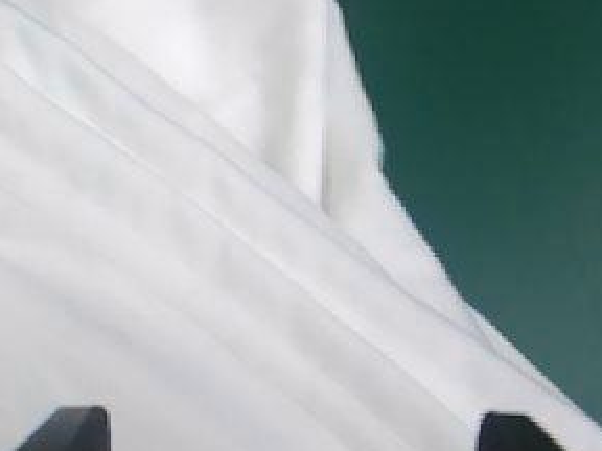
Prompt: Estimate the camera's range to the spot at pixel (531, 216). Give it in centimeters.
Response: 25.2 centimeters, roughly.

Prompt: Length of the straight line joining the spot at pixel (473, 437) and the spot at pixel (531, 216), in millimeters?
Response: Close to 55 millimeters.

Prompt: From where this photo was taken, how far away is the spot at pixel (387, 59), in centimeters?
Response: Somewhere near 26.7 centimeters.

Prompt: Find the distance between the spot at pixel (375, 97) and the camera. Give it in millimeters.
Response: It's 265 millimeters away.

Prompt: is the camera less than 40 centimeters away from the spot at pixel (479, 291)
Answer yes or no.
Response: Yes.

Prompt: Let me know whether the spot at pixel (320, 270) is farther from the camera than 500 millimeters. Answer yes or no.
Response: No.

